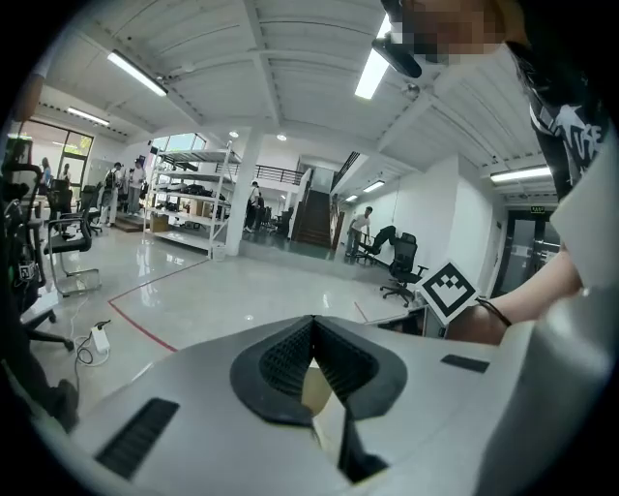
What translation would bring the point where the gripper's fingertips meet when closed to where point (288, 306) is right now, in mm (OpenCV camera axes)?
(-237, 575, 1372)

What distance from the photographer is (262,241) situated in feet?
10.539

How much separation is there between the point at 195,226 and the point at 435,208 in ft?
16.510

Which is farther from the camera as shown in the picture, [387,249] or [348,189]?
[348,189]

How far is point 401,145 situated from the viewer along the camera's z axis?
2.183 meters

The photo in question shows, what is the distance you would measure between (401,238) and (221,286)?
9.577 feet

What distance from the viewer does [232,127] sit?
2.322 metres

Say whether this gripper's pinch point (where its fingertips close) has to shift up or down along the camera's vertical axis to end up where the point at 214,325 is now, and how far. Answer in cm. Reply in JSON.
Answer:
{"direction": "down", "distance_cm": 54.3}

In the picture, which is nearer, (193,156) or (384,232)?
(193,156)

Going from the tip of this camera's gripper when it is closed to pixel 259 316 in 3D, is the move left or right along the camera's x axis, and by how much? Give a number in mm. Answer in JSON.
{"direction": "left", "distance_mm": 462}

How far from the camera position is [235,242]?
103.45 inches

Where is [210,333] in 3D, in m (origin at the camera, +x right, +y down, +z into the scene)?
(-0.711, 0.614, 0.833)

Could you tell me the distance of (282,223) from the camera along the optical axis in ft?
16.023

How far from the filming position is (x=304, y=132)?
2.353 m

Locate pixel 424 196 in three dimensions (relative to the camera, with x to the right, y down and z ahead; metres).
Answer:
(2.406, -1.087, 2.541)

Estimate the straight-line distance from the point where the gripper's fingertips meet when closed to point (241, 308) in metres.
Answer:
1.401

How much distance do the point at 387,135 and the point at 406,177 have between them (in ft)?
5.498

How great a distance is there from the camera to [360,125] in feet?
6.751

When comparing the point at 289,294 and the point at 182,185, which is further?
the point at 182,185

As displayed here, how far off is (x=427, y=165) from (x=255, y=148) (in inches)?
139.99

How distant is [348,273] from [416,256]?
1439mm

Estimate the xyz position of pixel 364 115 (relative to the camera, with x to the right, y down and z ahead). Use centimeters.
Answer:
(86.6, -212.0, 179.7)

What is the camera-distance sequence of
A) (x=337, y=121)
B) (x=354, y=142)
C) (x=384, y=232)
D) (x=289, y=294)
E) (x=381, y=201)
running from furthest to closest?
1. (x=381, y=201)
2. (x=384, y=232)
3. (x=354, y=142)
4. (x=337, y=121)
5. (x=289, y=294)

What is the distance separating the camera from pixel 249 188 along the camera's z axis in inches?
99.10

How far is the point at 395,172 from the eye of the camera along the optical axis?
3361 mm

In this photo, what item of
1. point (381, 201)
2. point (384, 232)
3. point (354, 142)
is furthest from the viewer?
point (381, 201)

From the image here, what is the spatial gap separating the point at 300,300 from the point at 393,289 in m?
1.783
